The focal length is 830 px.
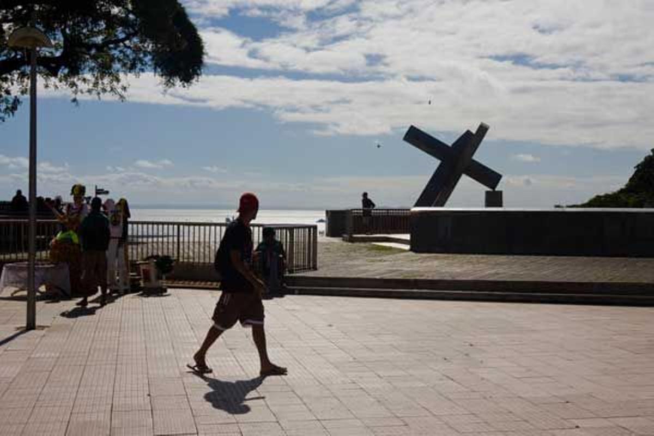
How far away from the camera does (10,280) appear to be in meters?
13.4

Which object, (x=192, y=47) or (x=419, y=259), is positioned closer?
(x=419, y=259)

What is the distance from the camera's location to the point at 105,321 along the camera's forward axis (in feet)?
36.3

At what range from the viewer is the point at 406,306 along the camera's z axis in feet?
43.6

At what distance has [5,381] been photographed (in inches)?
284

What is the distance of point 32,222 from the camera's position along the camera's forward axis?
33.2 ft

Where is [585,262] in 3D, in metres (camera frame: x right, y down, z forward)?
(5.75, 0.99, 18.41)

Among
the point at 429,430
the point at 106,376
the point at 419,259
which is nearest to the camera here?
the point at 429,430

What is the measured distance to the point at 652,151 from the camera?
202 feet

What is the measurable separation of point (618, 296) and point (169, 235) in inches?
338

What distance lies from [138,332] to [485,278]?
23.7 feet

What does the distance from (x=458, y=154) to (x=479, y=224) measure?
14.1 m

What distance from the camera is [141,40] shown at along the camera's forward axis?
29.5 m

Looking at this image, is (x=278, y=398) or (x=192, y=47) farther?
(x=192, y=47)

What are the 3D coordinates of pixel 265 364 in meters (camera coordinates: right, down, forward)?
(-0.57, 1.36, 7.71)

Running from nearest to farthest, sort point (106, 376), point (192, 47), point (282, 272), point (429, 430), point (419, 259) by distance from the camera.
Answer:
point (429, 430), point (106, 376), point (282, 272), point (419, 259), point (192, 47)

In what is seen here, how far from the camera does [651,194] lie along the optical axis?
52.3 meters

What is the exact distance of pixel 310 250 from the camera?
55.0 ft

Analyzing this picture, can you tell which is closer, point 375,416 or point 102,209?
point 375,416

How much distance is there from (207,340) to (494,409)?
9.12 feet

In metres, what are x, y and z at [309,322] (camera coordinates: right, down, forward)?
(-0.24, 1.41, 11.12)

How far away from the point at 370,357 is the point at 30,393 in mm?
3428

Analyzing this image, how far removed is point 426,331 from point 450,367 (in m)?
2.41
